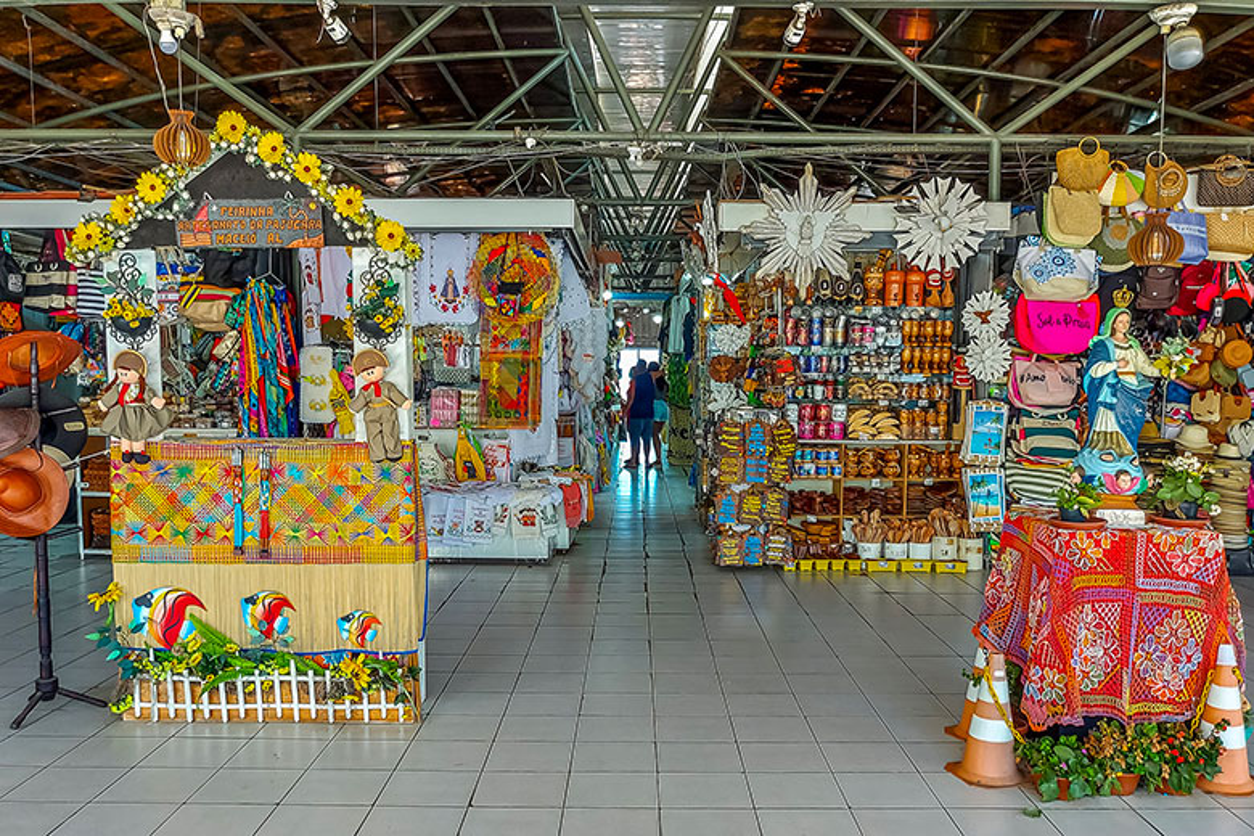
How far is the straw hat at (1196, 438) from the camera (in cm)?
789.5
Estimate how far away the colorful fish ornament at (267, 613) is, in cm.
440.2
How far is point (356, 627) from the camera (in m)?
4.395
